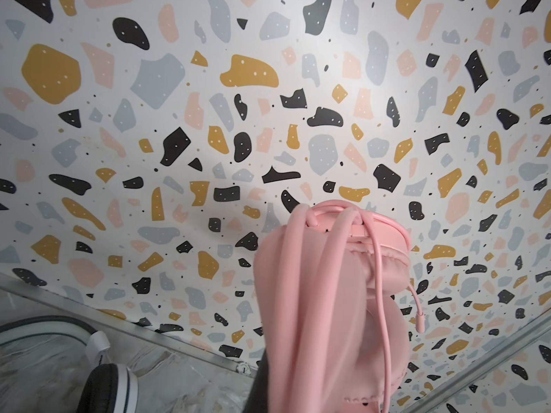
### the spot at (93, 337) further from lens than the spot at (50, 68)
(yes/no)
yes

### Work out whether the spot at (427, 353) or the spot at (117, 274) is the more distant one.
the spot at (427, 353)

### Which has more distance from the camera: the spot at (234, 46) or the spot at (180, 191)?
the spot at (180, 191)

### the camera and the spot at (117, 110) less than 10 centimetres apart? (yes/no)
no

### distance the spot at (93, 337) and the spot at (117, 110)
Round it. Don't use digits.
thirty-two centimetres

### Give an estimate of the distance between the spot at (50, 68) and the spot at (117, 274). Round it. Don't use digits.
thirty centimetres

